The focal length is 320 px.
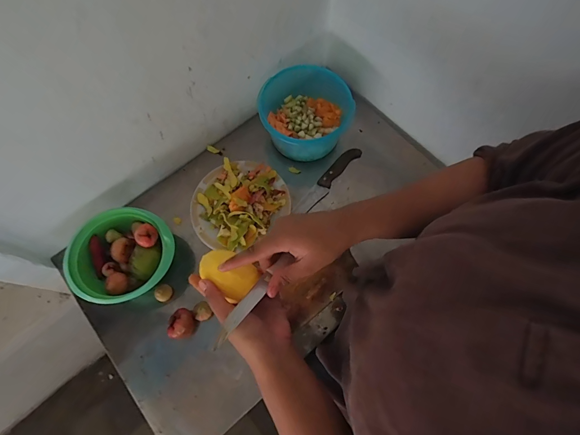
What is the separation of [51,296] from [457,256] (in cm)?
93.5

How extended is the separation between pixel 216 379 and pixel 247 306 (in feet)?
1.118

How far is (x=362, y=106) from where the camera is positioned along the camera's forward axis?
31.73 inches

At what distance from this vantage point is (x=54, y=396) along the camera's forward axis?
1251mm

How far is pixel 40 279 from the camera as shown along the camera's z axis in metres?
0.657

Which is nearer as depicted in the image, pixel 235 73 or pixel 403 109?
pixel 235 73

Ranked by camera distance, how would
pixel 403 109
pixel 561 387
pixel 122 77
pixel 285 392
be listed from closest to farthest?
pixel 561 387 → pixel 285 392 → pixel 122 77 → pixel 403 109

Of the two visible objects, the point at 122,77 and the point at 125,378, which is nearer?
the point at 122,77

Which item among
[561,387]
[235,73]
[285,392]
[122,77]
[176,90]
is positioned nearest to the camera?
[561,387]

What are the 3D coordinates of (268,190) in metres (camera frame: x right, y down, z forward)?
(-0.048, -0.061, 0.713)

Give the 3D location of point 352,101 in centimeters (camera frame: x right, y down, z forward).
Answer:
(13.6, -25.3, 69.7)

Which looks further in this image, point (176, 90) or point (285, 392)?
point (176, 90)

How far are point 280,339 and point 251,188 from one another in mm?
406

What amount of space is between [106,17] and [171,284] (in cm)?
49.7

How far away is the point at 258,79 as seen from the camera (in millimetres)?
705

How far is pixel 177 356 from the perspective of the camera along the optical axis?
622mm

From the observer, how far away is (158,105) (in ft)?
1.941

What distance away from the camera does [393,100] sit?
0.752 meters

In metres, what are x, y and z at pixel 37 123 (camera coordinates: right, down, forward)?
(-0.412, -0.153, 0.519)

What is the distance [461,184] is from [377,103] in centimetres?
47.7

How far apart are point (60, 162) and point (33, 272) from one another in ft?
0.798

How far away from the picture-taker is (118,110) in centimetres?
56.8

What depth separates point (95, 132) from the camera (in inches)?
22.42
